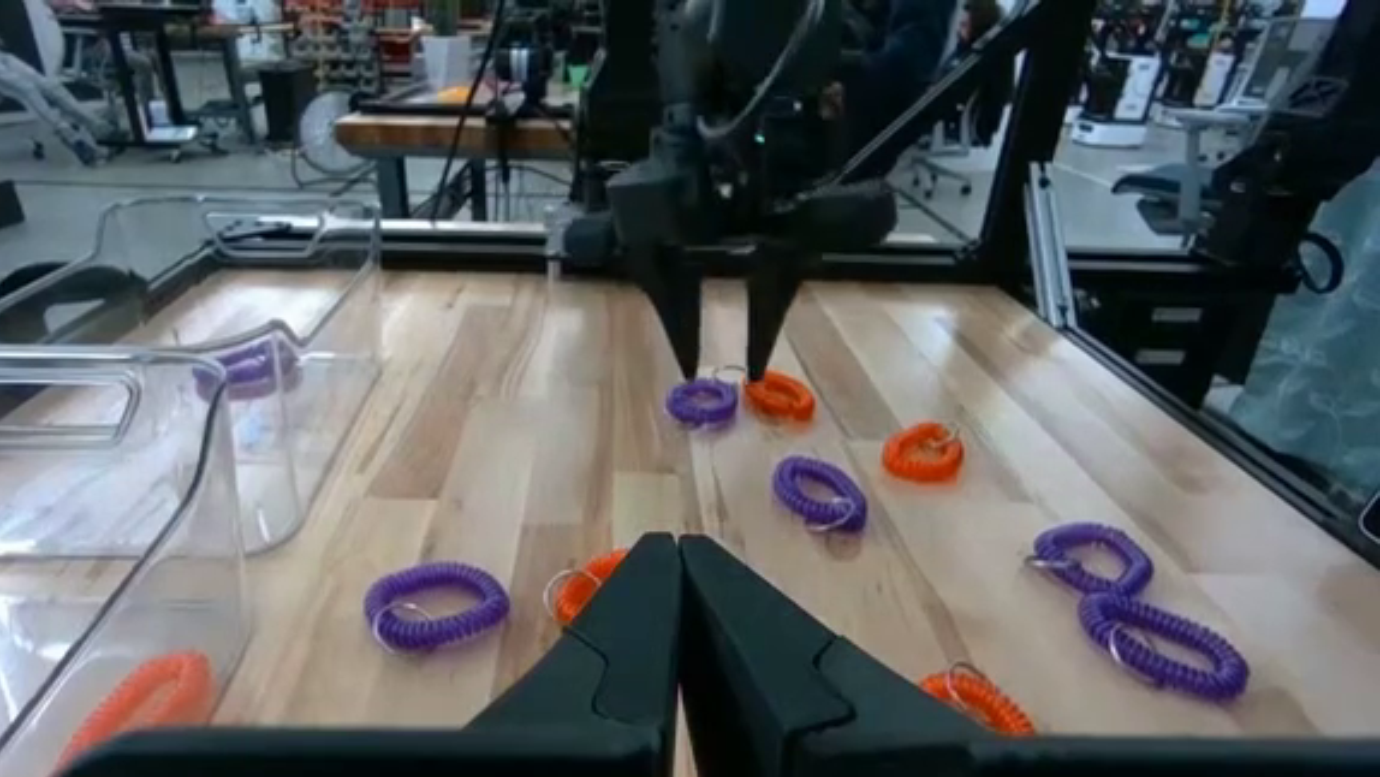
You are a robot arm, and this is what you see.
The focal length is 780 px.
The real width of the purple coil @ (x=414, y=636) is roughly 0.05 meters.
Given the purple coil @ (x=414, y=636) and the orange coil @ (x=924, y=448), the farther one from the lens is the orange coil.
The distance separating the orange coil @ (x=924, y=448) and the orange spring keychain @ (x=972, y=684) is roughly 0.19 meters.
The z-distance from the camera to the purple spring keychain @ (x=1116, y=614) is 0.32 meters.
